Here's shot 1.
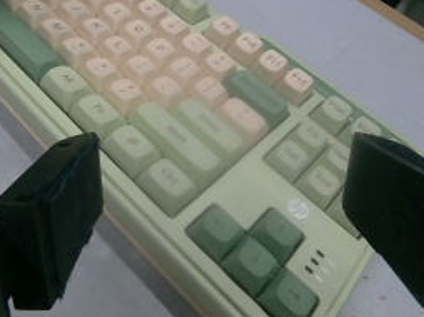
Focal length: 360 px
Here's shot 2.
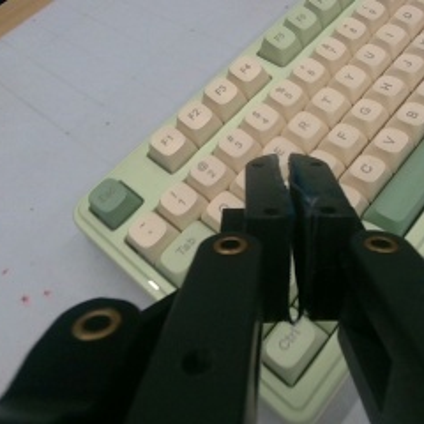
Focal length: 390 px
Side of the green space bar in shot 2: right.
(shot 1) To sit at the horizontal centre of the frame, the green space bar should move right.
